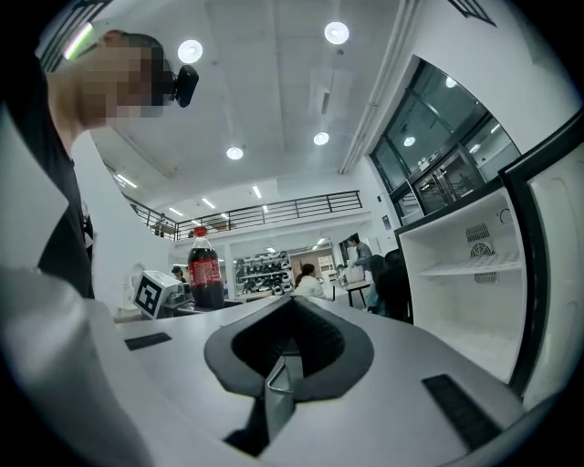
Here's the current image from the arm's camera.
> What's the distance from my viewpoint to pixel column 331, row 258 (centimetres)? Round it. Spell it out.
Five hundred seventeen centimetres
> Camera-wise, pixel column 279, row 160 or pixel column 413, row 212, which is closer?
Pixel column 413, row 212
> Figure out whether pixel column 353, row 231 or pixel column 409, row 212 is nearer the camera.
Pixel column 409, row 212
